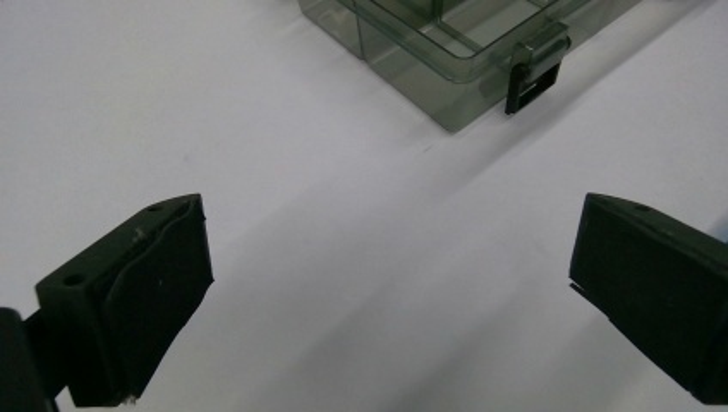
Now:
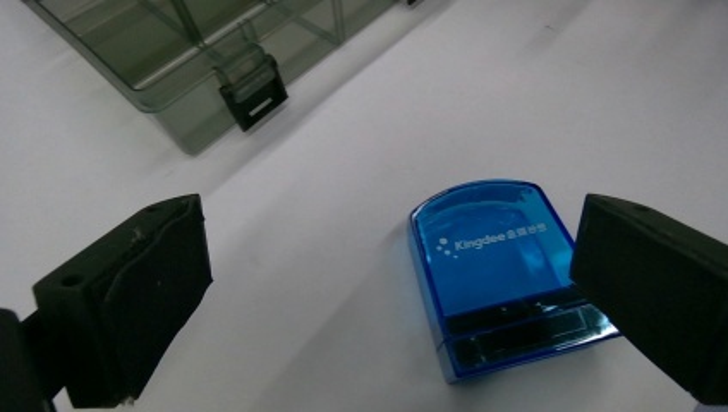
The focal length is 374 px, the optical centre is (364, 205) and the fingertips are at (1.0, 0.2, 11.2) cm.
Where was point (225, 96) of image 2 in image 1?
[515, 74]
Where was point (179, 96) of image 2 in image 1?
[485, 70]
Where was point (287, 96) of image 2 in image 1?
[554, 82]
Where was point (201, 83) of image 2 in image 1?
[508, 57]
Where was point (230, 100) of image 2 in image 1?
[520, 79]
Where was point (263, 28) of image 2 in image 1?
[566, 10]
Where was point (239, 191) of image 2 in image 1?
[509, 175]
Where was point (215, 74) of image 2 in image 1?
[519, 50]
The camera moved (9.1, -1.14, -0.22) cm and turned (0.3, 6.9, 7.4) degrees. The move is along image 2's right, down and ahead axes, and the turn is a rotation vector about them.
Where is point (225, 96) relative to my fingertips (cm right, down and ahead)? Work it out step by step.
In image 1: (515, 74)
Lens distortion: small
Without the rotation = (515, 74) rotated by (-0.3, -6.9, -7.4) degrees = (448, 66)
Parallax in x = 448 - 225 = 223 px
Pixels from centre = 448 - 364 = 84 px
Depth = (focal length * move right - pixels from centre * move ahead) / parallax = (374 * 9.1 - 84 * (-0.22)) / 223 = (3403.4 - (-18.48)) / 223 = 3421.88 / 223 = 15.3 cm
Right of the camera = (x - centre x) * depth / focal length = (225 - 364) * 15.3 / 374 = -5.7 cm
Down from the camera = (y - centre y) * depth / focal length = (96 - 205) * 15.3 / 374 = -4.5 cm
Offset = (right, down, depth) - fingertips = (-5.7, -4.5, 15.3) - (1.0, 0.2, 11.2) = (-6.7, -4.7, 4.1) cm
Between the fingers? no
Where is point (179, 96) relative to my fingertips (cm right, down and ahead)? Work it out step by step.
In image 1: (485, 70)
Lens distortion: small
Without the rotation = (485, 70) rotated by (-0.3, -6.9, -7.4) degrees = (419, 65)
Parallax in x = 419 - 179 = 240 px
Pixels from centre = 419 - 364 = 55 px
Depth = (focal length * move right - pixels from centre * move ahead) / parallax = (374 * 9.1 - 55 * (-0.22)) / 240 = (3403.4 - (-12.1)) / 240 = 3415.5 / 240 = 14.2 cm
Right of the camera = (x - centre x) * depth / focal length = (179 - 364) * 14.2 / 374 = -7.0 cm
Down from the camera = (y - centre y) * depth / focal length = (96 - 205) * 14.2 / 374 = -4.1 cm
Offset = (right, down, depth) - fingertips = (-7.0, -4.1, 14.2) - (1.0, 0.2, 11.2) = (-8.0, -4.3, 3.0) cm
Between the fingers? no
